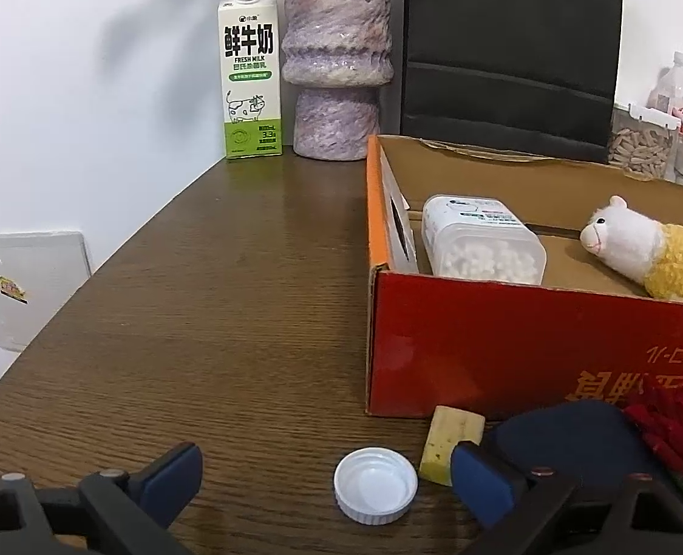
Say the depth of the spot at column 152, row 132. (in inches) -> 26.0 in
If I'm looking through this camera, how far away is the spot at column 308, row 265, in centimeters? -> 31.1 cm
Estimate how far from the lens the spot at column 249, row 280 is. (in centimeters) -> 29.4 cm
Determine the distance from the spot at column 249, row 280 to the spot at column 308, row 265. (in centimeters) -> 4.3 cm
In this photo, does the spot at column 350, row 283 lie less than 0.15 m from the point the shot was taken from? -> no
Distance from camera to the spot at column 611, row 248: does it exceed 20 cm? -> yes
